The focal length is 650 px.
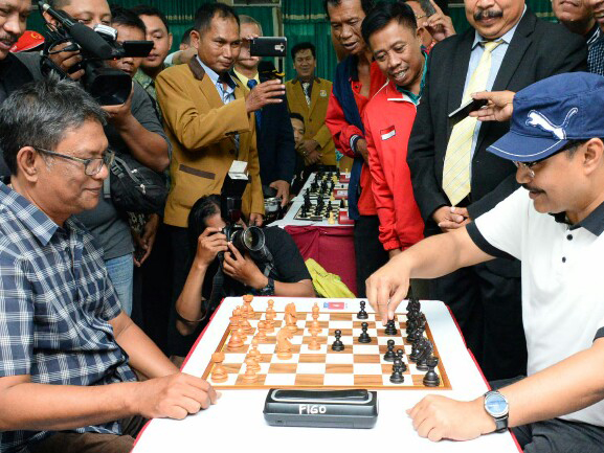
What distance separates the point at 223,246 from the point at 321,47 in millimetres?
8766

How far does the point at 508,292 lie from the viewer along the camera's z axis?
97.5 inches

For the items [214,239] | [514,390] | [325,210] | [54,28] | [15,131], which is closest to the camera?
[514,390]

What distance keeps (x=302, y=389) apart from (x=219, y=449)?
0.24 meters

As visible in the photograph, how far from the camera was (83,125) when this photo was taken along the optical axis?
178 cm

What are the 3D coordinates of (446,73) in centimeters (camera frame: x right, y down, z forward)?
(60, -63, 265)

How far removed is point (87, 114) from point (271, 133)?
2.94 meters

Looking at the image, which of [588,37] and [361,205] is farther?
[361,205]

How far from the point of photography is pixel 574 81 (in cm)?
149

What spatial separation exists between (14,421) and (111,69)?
1.28 metres

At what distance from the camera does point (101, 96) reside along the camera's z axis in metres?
2.39

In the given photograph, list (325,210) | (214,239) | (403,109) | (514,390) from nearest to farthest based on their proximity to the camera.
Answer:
(514,390) < (214,239) < (403,109) < (325,210)

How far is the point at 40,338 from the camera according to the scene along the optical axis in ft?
5.53

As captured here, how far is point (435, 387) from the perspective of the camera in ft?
5.09

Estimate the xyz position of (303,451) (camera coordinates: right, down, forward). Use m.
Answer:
(0.00, 0.45, 1.29)

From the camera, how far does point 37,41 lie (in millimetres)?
3237

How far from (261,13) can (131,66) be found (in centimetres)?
803

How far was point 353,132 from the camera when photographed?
391cm

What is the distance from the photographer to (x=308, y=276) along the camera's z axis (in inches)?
113

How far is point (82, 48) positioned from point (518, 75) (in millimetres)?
1596

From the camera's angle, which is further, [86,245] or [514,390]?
[86,245]

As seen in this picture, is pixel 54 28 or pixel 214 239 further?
pixel 214 239

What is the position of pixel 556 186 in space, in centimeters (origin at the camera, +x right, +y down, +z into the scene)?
(62, -10, 155)
